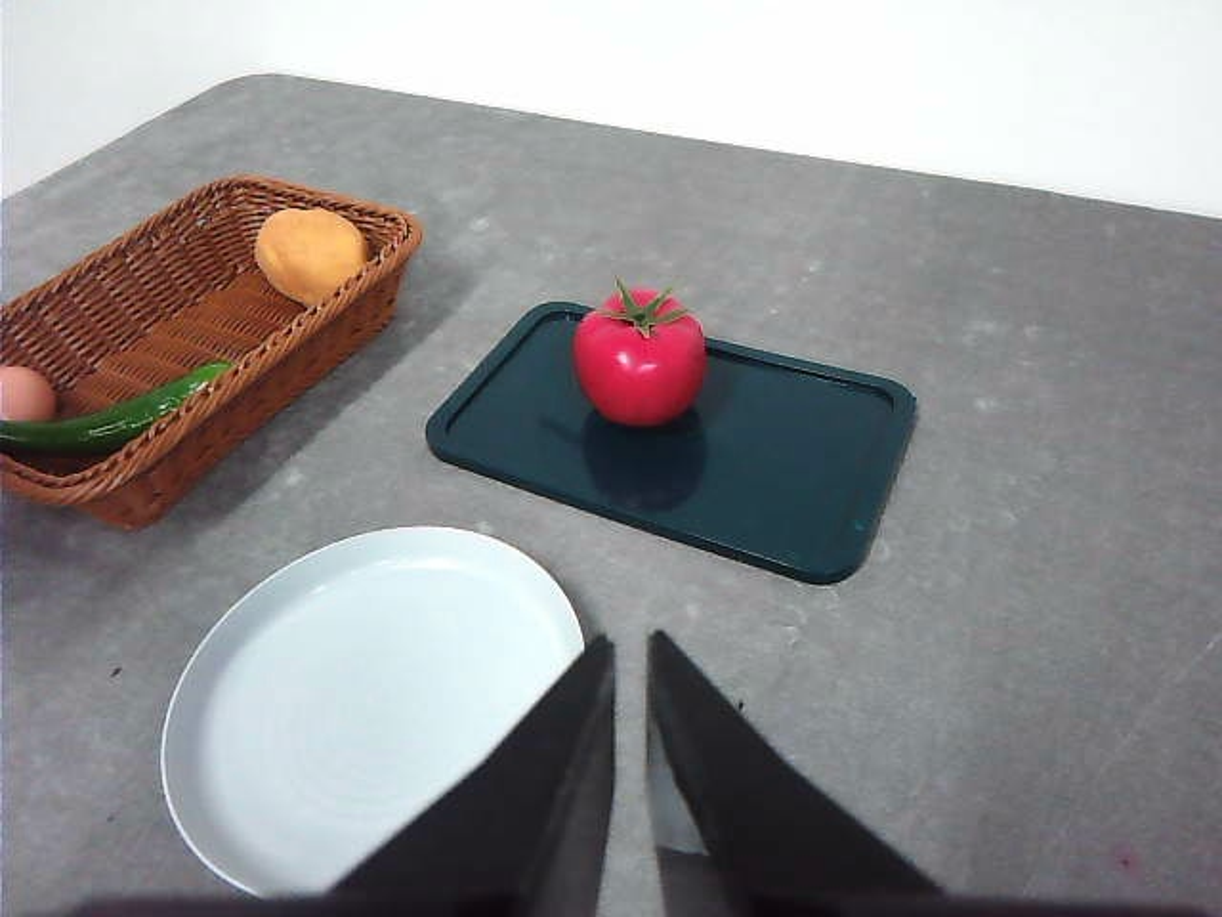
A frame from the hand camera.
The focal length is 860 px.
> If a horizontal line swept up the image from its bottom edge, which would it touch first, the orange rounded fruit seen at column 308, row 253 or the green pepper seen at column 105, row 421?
the green pepper
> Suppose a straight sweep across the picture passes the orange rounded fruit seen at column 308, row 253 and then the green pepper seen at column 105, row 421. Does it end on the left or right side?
left
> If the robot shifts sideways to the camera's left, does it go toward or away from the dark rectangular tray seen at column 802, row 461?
away from
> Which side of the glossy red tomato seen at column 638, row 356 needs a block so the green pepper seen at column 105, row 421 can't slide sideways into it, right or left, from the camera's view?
left
